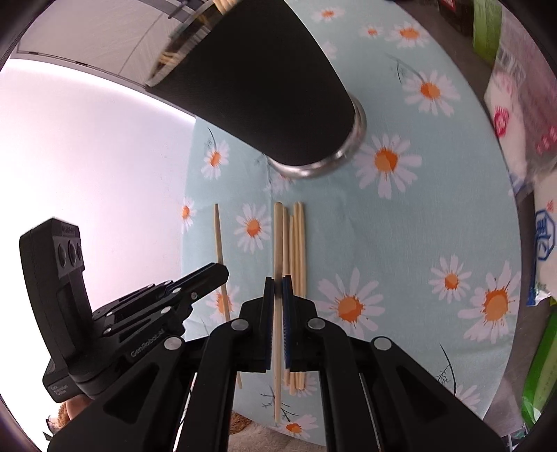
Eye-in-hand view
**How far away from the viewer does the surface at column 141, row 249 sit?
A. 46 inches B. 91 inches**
A

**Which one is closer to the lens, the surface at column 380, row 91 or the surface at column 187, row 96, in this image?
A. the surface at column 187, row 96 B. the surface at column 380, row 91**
A

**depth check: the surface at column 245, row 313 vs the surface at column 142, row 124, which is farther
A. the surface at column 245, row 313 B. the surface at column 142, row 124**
B

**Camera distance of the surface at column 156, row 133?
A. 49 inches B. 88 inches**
A

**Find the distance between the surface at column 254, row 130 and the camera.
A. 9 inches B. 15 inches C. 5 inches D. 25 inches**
C

